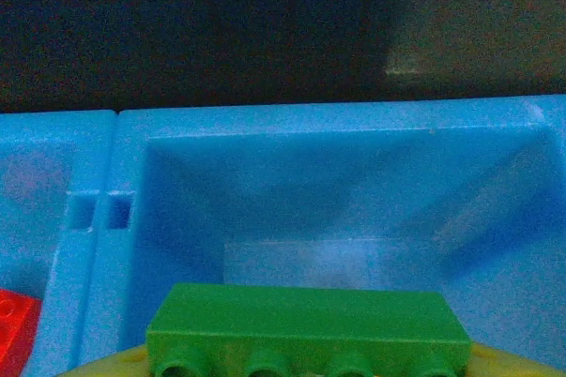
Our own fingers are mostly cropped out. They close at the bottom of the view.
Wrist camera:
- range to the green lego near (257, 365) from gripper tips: 3 cm.
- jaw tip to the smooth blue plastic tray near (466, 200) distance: 11 cm.
